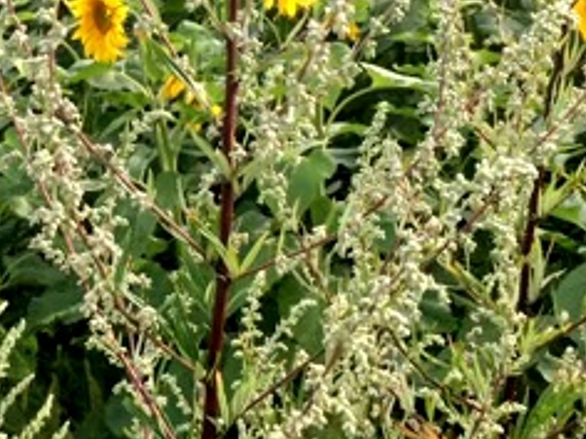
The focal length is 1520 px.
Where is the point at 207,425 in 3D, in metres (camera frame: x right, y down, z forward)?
(-0.09, 0.22, 1.65)

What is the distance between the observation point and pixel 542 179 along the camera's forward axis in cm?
218

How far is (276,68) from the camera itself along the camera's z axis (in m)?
1.66

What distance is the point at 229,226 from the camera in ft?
5.35

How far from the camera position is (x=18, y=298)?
3.68m

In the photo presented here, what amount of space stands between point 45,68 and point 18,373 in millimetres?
1865

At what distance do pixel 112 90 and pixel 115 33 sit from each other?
0.64 ft

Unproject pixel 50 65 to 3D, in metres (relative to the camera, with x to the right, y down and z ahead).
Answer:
(-0.26, -0.17, 1.61)

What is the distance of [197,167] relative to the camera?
3.44m

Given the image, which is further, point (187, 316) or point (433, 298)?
point (433, 298)

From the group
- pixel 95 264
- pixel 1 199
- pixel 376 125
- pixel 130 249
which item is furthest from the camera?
pixel 1 199

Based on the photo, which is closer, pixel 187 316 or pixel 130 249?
pixel 187 316

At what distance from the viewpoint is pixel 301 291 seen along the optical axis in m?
3.05

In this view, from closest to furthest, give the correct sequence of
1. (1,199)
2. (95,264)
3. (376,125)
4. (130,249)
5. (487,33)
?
(95,264)
(376,125)
(130,249)
(1,199)
(487,33)

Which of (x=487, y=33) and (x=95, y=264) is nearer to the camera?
(x=95, y=264)

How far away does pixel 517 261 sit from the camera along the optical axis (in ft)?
5.79

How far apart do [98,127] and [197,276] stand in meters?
1.96

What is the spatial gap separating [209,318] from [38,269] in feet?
5.74

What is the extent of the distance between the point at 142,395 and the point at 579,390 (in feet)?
1.79

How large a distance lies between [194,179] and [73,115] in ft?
6.02

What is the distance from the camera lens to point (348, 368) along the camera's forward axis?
1646 mm

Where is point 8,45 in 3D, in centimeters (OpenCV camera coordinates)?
(-31, -19, 161)

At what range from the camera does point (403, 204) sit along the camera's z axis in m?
1.59
